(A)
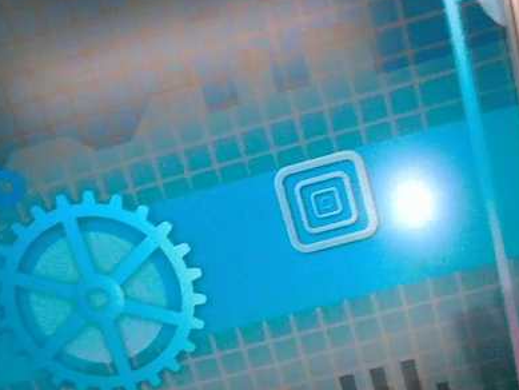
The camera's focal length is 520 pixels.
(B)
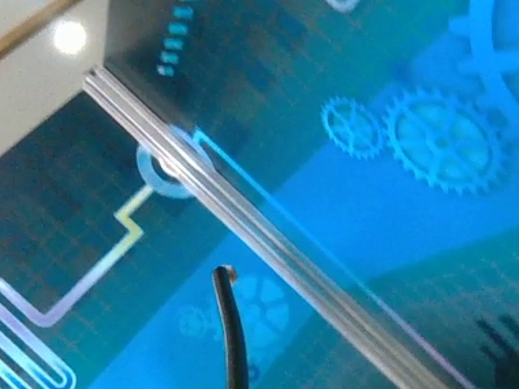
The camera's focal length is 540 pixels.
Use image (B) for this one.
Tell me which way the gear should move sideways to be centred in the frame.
left
